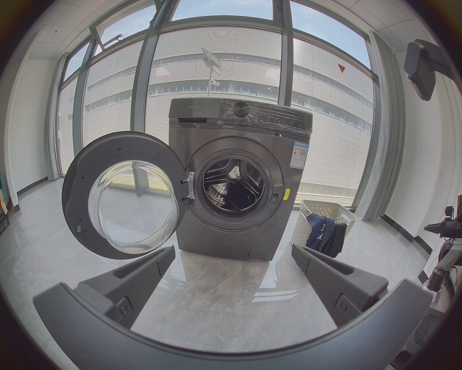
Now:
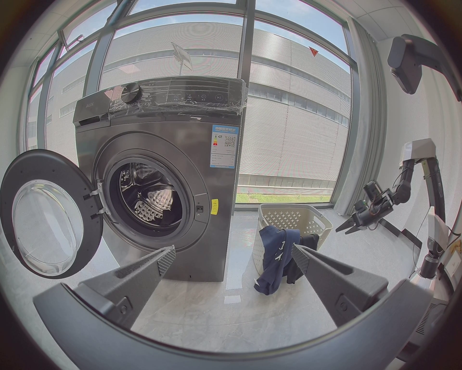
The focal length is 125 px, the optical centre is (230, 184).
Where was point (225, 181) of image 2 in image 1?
[296, 177]
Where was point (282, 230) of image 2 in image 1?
[323, 216]
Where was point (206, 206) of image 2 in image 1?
[280, 194]
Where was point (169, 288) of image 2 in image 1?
[227, 266]
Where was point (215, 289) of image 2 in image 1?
[266, 267]
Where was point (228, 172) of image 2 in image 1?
[299, 171]
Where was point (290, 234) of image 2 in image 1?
[328, 219]
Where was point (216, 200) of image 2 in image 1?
[288, 189]
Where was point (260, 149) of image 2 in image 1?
hidden
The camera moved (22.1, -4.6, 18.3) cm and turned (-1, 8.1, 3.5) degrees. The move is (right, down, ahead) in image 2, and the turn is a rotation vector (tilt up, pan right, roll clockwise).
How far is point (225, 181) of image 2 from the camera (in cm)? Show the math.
Match in image 1: (296, 177)
Lens distortion: too large to triangulate
Depth by eye ≈ 34.8 cm
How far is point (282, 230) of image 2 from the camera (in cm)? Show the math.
Match in image 1: (323, 216)
Lens distortion: too large to triangulate
Depth by eye ≈ 46.0 cm
